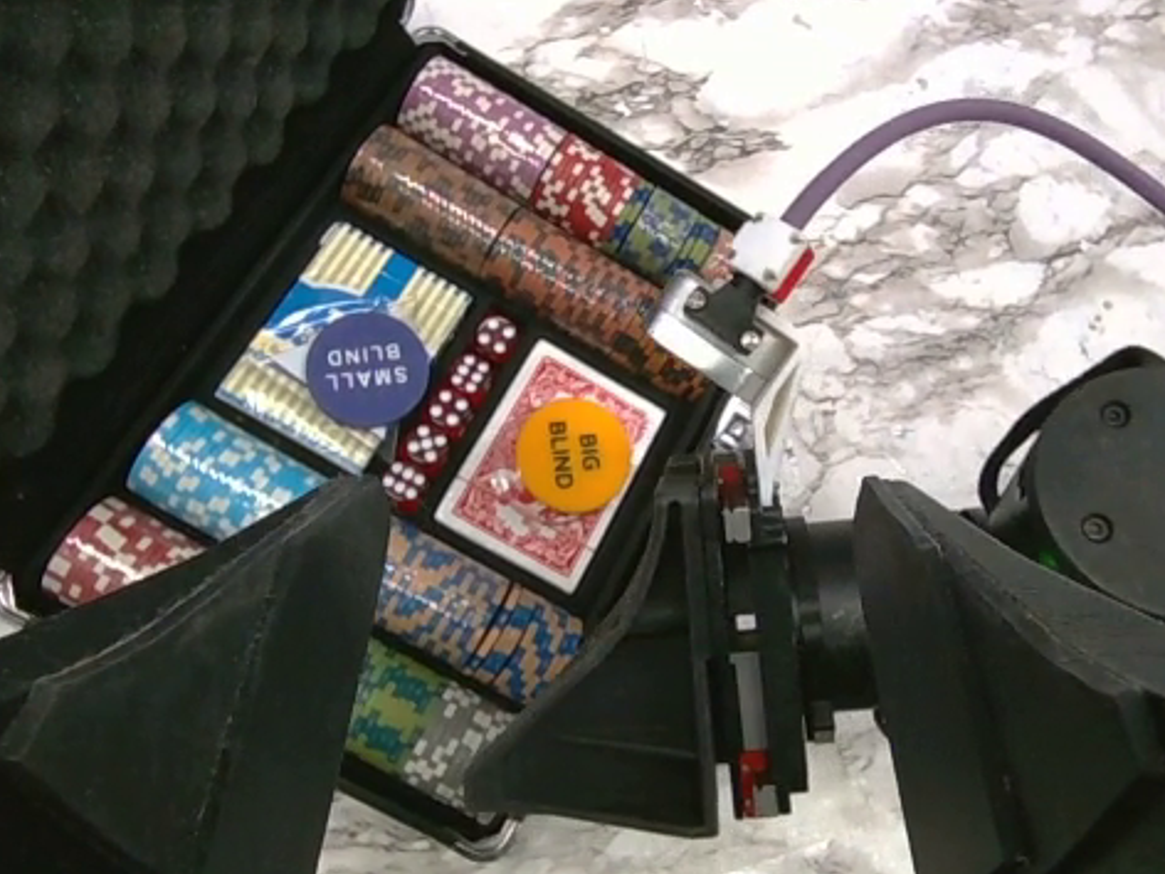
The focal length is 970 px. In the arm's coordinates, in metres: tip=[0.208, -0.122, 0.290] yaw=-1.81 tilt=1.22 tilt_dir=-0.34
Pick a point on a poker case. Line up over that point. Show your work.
Poker case: pixel (141, 45)
Going straight down, the gripper lands at: (471, 623)
Offset right in the image ≈ -0.123 m
Offset up in the image ≈ 0.168 m
Image right, in the arm's axes = (cos(yaw), sin(yaw)) = (cos(-1.81), sin(-1.81)) = (-0.237, -0.972)
Image up, in the arm's axes = (-sin(yaw), cos(yaw)) = (0.972, -0.237)
Move = offset right · image right + offset up · image up = -0.123 · (-0.237, -0.972) + 0.168 · (0.972, -0.237) = (0.192, 0.080) m
Goal = tip + move = (0.208, -0.122) + (0.192, 0.080) = (0.400, -0.042) m
Distance to move = √(0.192² + 0.080²) = 0.208 m
Lined up to begin with (within 0.02 m)? 0.208 ≥ 0.02, so no
